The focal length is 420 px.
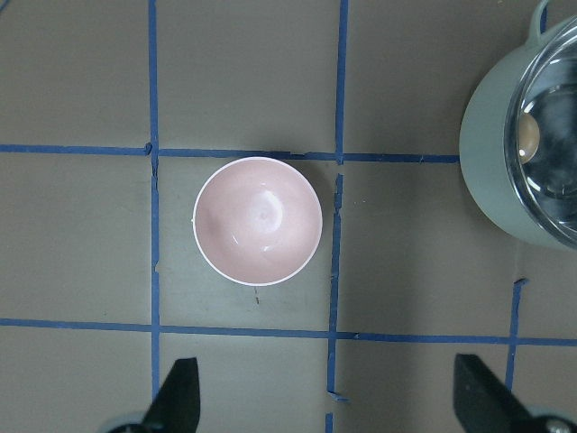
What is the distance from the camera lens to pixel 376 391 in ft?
1.86

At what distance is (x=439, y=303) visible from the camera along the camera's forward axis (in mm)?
552

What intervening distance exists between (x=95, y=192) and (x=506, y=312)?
0.56 metres

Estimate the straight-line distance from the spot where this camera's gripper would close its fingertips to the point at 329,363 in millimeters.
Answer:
431

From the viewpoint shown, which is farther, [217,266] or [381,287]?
[381,287]

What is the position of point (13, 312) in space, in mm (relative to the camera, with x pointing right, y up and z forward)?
(-383, -133, 571)

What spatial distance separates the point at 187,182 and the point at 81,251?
0.17m

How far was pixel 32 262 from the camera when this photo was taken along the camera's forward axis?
563mm

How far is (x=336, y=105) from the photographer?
1.732 feet

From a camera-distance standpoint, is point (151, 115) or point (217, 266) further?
point (151, 115)

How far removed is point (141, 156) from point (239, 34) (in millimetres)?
199

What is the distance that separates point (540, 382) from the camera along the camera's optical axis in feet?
1.84

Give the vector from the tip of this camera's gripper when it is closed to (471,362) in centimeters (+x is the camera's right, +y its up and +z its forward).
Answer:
(4.7, 1.0, -2.4)

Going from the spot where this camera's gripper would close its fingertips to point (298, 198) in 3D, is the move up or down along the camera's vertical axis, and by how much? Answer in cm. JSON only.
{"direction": "up", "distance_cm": 8.0}

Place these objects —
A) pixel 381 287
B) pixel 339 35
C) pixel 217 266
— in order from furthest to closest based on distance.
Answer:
pixel 381 287
pixel 339 35
pixel 217 266

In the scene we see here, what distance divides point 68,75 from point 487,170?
1.711 ft

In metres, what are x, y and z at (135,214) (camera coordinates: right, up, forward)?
(-0.207, 0.002, 0.551)

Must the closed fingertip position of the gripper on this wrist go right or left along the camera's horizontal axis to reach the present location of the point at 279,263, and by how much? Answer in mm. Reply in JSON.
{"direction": "left", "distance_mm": 28}

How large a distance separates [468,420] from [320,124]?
0.44 meters

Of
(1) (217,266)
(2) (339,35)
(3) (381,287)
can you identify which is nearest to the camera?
(1) (217,266)

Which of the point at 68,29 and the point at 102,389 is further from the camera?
the point at 102,389

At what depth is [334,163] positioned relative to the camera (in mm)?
536

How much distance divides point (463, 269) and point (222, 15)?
0.45 m

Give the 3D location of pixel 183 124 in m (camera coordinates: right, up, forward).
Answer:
(-0.140, 0.118, 0.536)

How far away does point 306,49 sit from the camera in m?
0.52

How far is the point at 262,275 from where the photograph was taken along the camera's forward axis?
1.643ft

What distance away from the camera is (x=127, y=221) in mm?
552
